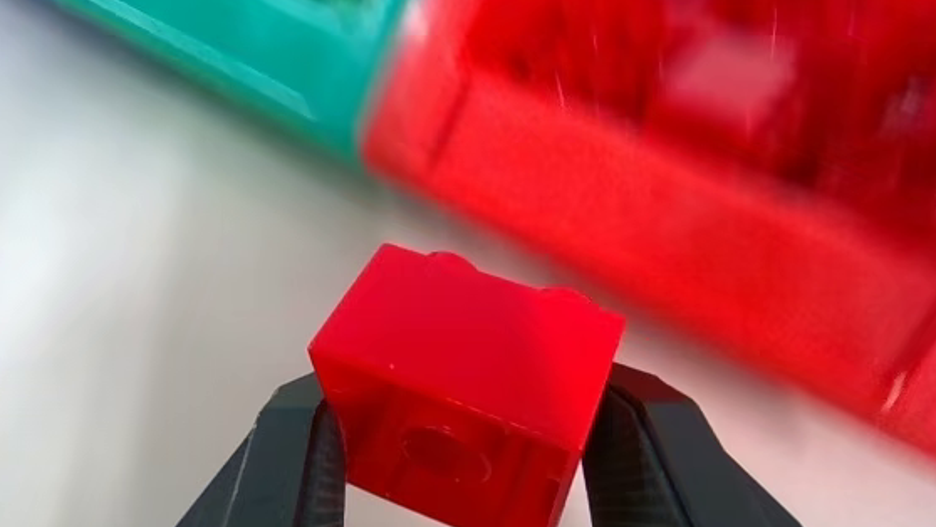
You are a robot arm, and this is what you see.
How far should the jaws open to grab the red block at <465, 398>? 34 mm
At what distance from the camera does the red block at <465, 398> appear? 76 mm
